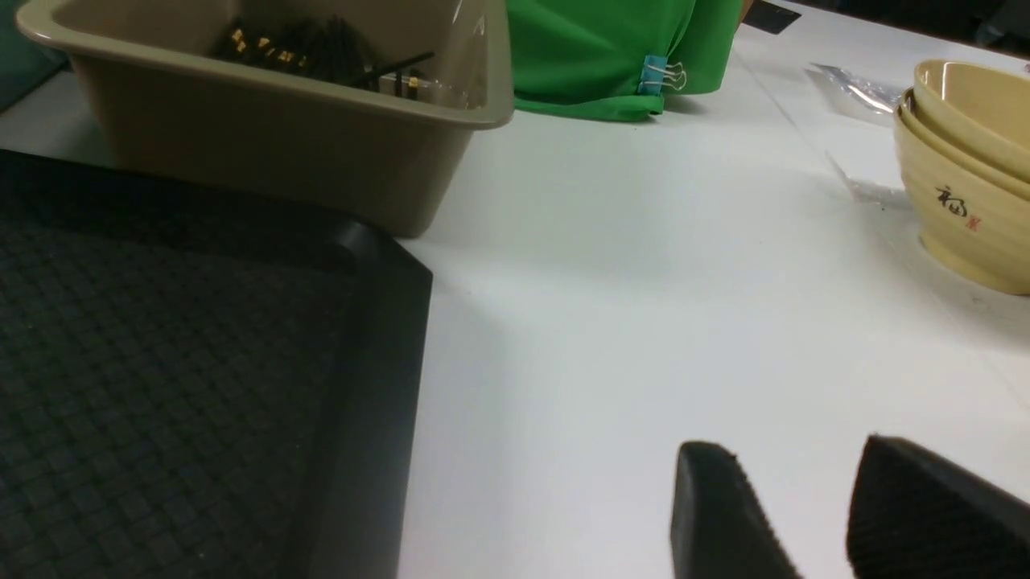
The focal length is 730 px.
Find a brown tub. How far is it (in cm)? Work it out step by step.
Position in the image: (282, 145)
Edges: (97, 119), (510, 119)
Size in the image = 510 - 97 = 413 px
True size ≈ 20.6 cm
Distance = focal length * true size / size in the image = 730 * 20.6 / 413 = 36.4 cm
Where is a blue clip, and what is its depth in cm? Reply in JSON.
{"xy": [653, 75], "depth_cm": 66.0}
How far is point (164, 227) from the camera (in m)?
0.369
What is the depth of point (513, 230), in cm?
47.1
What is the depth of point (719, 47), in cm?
66.9
